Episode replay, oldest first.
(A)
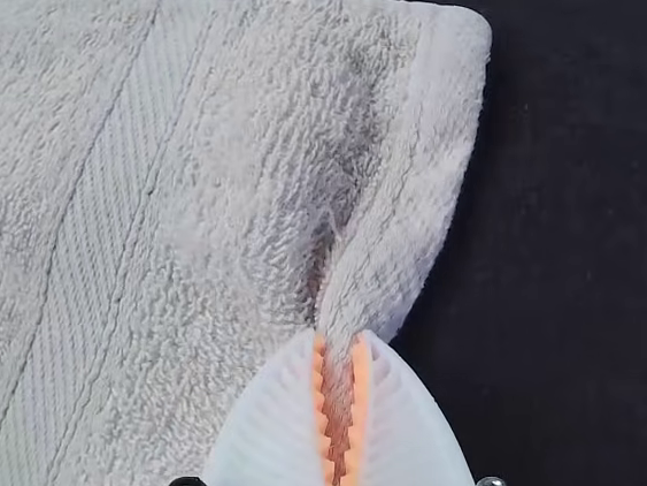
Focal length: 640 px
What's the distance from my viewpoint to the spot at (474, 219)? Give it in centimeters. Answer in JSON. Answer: {"result_cm": 13.8}
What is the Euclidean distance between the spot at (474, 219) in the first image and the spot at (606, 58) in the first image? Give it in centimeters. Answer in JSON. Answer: {"result_cm": 6.4}
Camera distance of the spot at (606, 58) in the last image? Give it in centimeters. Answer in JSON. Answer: {"result_cm": 15.1}
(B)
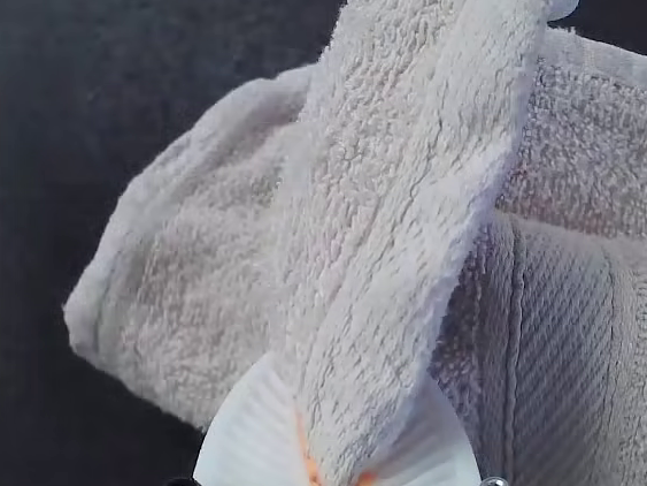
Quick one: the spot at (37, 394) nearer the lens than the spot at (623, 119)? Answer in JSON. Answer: {"result": false}
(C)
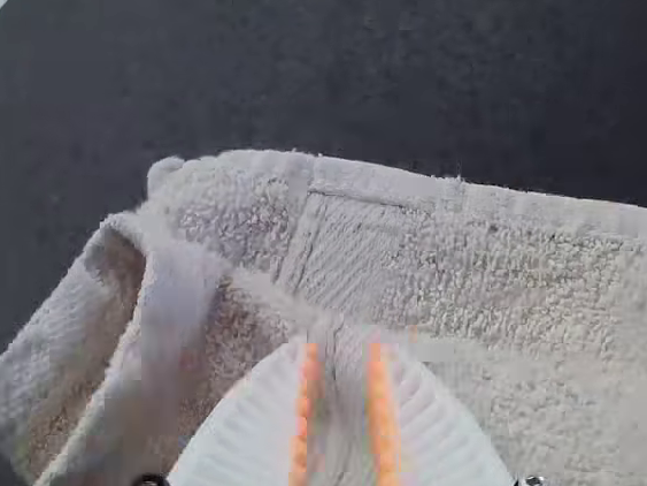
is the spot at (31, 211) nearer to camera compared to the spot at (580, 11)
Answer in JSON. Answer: {"result": false}
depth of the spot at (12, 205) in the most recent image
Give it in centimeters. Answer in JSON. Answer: {"result_cm": 25.7}
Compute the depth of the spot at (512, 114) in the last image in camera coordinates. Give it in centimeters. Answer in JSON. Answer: {"result_cm": 18.1}
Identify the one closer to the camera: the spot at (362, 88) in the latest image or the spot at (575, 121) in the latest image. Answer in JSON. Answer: {"result": "spot at (575, 121) in the latest image"}
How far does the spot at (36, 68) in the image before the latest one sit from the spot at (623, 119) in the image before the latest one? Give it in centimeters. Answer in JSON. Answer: {"result_cm": 26.6}
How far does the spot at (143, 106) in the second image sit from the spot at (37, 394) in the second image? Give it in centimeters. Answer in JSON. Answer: {"result_cm": 12.4}
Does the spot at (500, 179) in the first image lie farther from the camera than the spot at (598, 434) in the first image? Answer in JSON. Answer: {"result": true}
